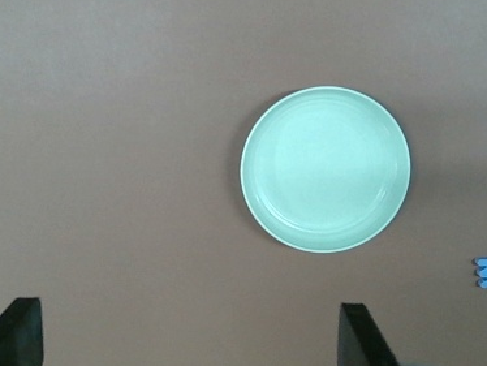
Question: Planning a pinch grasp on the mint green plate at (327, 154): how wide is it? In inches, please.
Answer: 7.8in

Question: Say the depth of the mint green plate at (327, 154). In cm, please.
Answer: 61.3cm

